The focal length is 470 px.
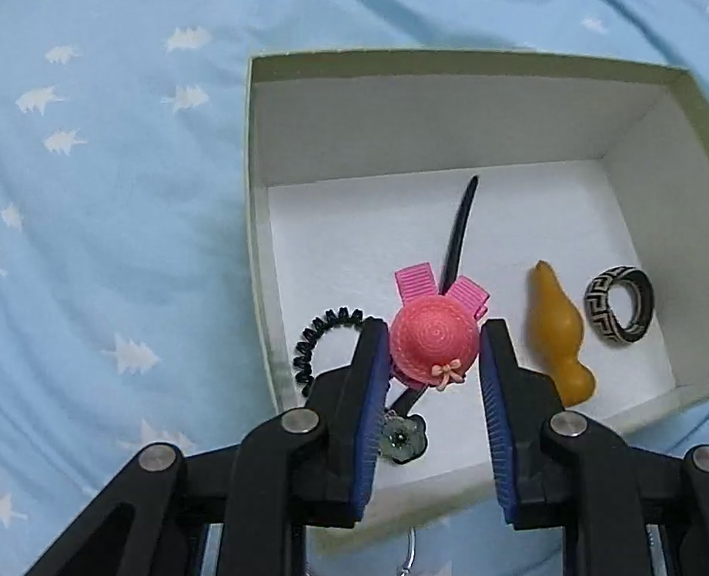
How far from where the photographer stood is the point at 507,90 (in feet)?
0.67

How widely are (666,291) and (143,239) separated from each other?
31.7cm

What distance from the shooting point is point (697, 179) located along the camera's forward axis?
0.21 m

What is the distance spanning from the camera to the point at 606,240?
10.96 inches

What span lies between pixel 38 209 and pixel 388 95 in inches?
8.81

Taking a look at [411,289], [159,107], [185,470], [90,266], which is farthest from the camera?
[159,107]

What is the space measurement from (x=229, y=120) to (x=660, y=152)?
27.1 centimetres

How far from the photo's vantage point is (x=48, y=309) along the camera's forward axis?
0.23 meters

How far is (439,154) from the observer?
0.846 feet

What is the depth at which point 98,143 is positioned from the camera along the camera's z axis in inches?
10.44

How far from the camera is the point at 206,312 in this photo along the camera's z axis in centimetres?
24.3

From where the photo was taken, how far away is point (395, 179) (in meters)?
0.27

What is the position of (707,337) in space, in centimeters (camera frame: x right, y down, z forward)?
(20.4, 3.8, 22.3)

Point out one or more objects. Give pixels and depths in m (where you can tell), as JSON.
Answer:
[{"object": "open green box", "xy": [462, 59], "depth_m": 0.182}, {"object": "patterned ring", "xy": [620, 306]}, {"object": "black stick", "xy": [459, 229], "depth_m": 0.266}, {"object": "pink hat-shaped hair clip", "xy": [435, 340], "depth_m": 0.120}, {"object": "black coiled hair tie", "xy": [323, 340]}]

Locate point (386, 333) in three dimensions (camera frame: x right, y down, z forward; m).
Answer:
(0.008, 0.012, 0.122)

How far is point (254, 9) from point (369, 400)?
323mm

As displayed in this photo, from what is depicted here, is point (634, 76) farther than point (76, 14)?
No

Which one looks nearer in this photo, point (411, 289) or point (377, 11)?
point (411, 289)
